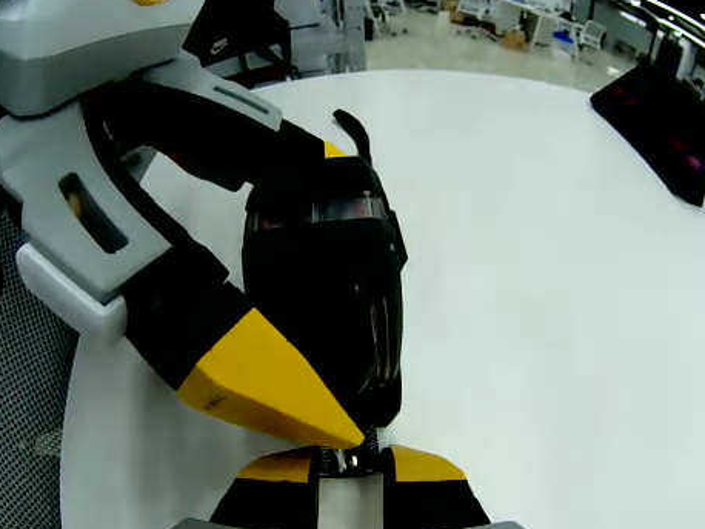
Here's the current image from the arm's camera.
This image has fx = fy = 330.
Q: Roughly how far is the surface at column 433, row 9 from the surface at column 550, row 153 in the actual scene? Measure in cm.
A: approx. 506.1 cm
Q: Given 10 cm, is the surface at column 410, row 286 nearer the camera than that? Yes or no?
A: no
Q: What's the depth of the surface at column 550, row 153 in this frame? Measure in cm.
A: approx. 26.8 cm
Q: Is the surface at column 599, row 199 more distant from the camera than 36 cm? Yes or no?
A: no
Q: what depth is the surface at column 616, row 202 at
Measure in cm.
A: approx. 22.1 cm
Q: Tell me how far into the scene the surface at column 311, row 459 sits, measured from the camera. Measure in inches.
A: approx. 3.5 in
